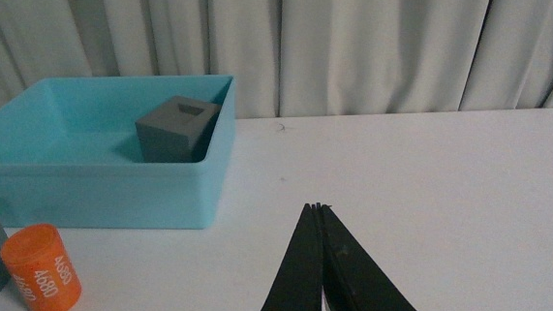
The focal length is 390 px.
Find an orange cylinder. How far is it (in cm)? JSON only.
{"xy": [35, 257], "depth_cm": 33.2}
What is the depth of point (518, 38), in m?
0.600
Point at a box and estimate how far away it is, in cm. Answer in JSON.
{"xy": [82, 142], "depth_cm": 63.6}
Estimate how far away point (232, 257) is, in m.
0.429
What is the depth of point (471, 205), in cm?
48.9
